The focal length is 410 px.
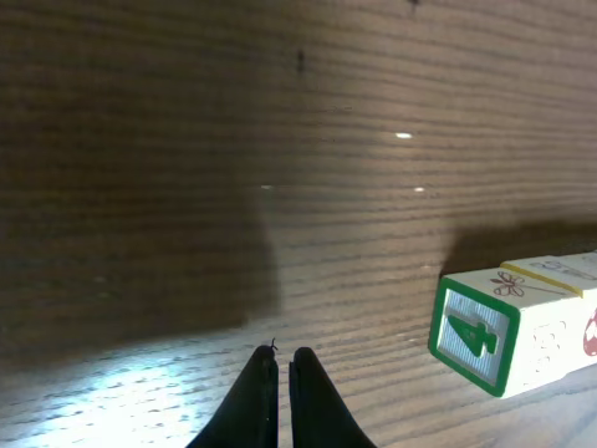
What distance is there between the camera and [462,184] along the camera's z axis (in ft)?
0.439

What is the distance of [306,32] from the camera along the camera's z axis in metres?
0.097

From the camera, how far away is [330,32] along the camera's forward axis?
3.94 inches

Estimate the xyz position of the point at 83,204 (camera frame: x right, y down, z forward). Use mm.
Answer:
(-45, -4, 82)

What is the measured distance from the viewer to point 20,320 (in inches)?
3.21

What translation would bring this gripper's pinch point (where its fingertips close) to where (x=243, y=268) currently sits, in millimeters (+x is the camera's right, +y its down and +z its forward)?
(-10, -23, 8)

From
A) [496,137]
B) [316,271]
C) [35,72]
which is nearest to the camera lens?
[35,72]

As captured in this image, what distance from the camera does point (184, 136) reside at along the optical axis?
89mm

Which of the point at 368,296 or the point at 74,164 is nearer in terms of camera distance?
the point at 74,164

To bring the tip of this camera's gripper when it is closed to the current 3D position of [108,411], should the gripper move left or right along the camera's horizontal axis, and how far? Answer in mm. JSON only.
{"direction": "left", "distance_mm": 41}

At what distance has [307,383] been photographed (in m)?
0.073

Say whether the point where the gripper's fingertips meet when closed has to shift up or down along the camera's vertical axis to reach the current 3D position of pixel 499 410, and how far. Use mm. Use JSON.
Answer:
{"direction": "down", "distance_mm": 46}

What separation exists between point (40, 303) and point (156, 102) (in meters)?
0.049

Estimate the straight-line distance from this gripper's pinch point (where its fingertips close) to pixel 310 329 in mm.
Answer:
24

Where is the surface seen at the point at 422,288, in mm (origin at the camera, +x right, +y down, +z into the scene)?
(41, 21, 136)

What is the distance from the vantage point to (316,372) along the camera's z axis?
3.07 inches

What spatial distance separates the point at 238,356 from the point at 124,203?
51mm

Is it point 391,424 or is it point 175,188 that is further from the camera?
point 391,424

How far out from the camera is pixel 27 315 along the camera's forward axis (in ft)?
0.269

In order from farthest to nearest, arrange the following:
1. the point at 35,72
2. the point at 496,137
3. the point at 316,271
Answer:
the point at 496,137 > the point at 316,271 > the point at 35,72

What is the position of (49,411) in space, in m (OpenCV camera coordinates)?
(-0.056, 0.042, 0.088)

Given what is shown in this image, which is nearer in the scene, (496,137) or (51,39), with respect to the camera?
(51,39)

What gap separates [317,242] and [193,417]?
5.8cm

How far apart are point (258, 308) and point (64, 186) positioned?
0.055 meters

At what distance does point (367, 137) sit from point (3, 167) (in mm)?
85

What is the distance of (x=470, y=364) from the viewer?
127 millimetres
